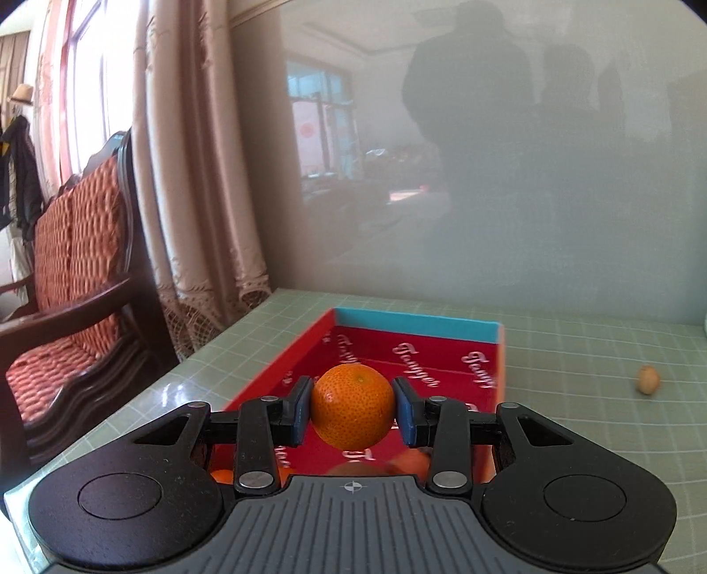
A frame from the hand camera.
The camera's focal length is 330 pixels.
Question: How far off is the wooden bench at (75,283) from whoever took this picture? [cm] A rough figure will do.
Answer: approx. 73 centimeters

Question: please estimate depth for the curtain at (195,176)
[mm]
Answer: approx. 473 millimeters

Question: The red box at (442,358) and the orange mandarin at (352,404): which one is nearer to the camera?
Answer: the orange mandarin

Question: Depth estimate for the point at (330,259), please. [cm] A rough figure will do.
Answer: approx. 55 centimeters

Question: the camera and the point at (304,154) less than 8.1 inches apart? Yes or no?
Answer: no

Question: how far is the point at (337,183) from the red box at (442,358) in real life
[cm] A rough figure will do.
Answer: approx. 32 centimeters

